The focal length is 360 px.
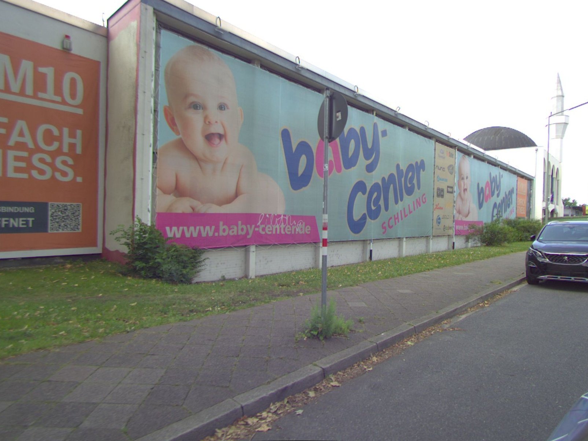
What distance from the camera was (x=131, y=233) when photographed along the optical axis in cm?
885

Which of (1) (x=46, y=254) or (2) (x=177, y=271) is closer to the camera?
(2) (x=177, y=271)

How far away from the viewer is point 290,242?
13858 mm

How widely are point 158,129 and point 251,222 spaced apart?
414 centimetres

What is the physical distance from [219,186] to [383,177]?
32.8 feet

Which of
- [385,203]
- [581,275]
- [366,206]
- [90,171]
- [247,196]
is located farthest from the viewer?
[385,203]

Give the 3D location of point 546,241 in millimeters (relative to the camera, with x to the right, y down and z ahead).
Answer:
(6388, 517, 9129)

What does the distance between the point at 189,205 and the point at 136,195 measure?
1666mm

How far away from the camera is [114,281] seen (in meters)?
7.77

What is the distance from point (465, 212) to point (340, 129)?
86.6 ft

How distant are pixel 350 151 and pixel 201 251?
28.0ft

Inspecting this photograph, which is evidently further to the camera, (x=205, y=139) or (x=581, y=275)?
(x=205, y=139)

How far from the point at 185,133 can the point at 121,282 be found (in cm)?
474

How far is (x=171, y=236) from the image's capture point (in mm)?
10006

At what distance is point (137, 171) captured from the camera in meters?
9.41

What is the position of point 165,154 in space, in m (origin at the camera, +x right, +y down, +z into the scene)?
(-3.57, -1.78, 10.22)

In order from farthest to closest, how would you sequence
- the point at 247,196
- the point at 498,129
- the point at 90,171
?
the point at 498,129 → the point at 247,196 → the point at 90,171

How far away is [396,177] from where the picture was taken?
19.6 meters

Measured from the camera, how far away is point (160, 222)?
10164 mm

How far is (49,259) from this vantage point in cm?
1006

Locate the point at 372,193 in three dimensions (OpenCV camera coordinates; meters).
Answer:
(3.89, -1.30, 17.86)

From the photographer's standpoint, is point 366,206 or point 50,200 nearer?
point 50,200

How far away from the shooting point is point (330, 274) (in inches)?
370
